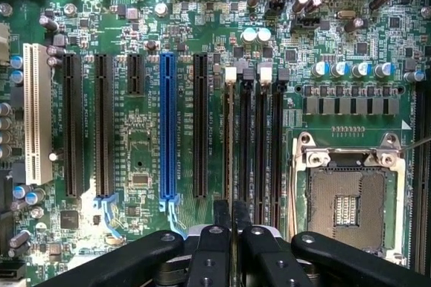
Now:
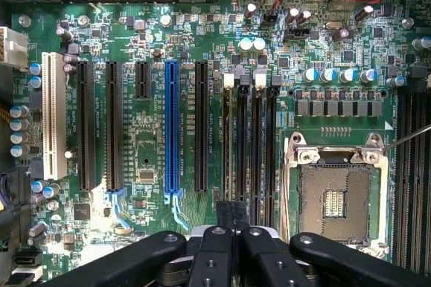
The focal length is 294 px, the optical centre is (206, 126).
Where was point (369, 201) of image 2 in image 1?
[384, 208]
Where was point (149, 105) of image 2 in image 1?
[143, 102]
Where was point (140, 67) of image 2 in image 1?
[132, 60]
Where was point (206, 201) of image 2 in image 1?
[206, 208]
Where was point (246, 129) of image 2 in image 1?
[249, 129]
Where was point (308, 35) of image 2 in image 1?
[318, 25]
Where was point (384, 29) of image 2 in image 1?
[401, 18]
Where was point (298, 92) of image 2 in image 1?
[306, 88]
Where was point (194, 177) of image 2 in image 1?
[192, 181]
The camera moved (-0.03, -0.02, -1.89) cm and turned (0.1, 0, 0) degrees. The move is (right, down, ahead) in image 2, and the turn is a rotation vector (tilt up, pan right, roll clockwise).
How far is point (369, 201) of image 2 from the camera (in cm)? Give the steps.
Same point in image 1: (384, 208)
Lens distortion: small
With the camera's turn undone = (384, 208) rotated by (-0.1, 0, 0) degrees = (384, 209)
Parallax in x = 384 − 369 = 15 px
Pixels from centre = 384 − 206 = 178 px
Depth = (focal length × move right − pixels from centre × move ahead) / parallax = (294 × (-0.03) − 178 × (-1.89)) / 15 = (-8.82 − (-336.42)) / 15 = 327.6 / 15 = 21.8 cm
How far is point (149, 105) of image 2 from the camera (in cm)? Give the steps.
Same point in image 1: (143, 102)
Lens distortion: small
With the camera's turn undone = (143, 102) rotated by (-0.1, 0, 0) degrees = (143, 103)
Parallax in x = 143 − 149 = -6 px, too small to triangulate
Depth ≈ 20.7 cm
